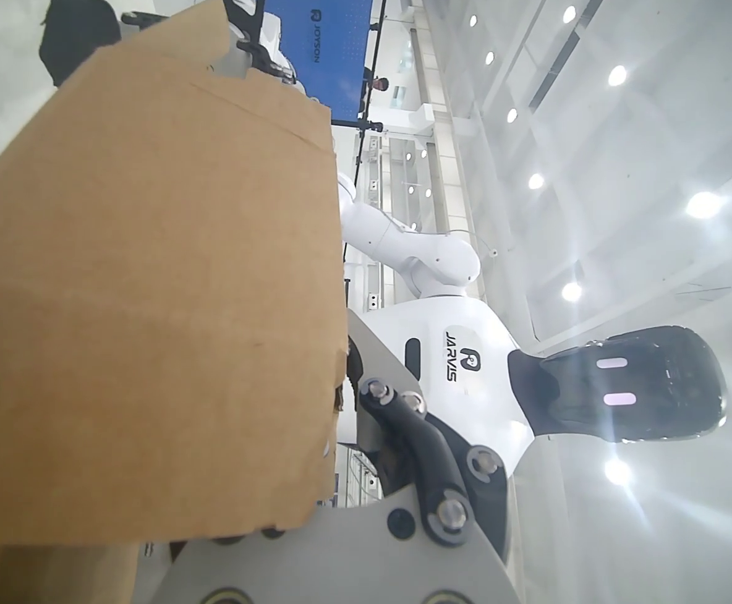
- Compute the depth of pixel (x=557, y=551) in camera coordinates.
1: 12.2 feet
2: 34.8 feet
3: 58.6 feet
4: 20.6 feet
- 1: 12.2 feet
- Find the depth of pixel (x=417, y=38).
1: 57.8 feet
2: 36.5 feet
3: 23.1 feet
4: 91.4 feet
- 3: 23.1 feet
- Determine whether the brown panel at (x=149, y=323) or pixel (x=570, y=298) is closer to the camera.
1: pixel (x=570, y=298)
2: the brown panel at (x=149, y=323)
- 2: the brown panel at (x=149, y=323)
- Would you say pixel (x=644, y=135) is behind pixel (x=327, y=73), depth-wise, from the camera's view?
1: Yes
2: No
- 1: Yes
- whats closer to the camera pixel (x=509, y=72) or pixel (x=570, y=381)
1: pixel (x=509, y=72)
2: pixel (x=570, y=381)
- 2: pixel (x=570, y=381)
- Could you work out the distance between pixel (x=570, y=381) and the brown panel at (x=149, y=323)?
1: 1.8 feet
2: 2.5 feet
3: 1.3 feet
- 1: 1.8 feet
